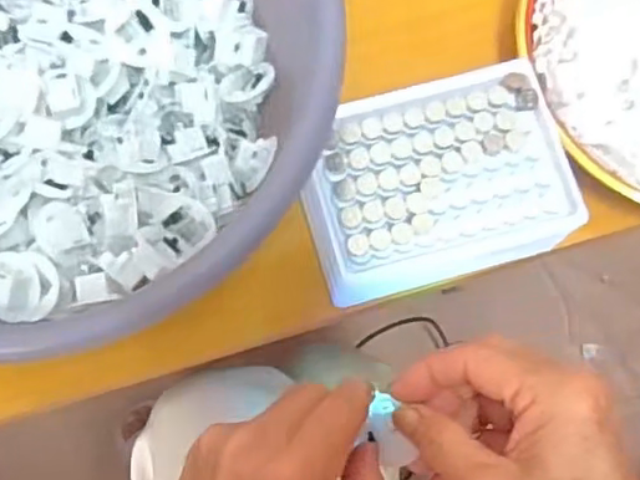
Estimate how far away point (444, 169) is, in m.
0.383
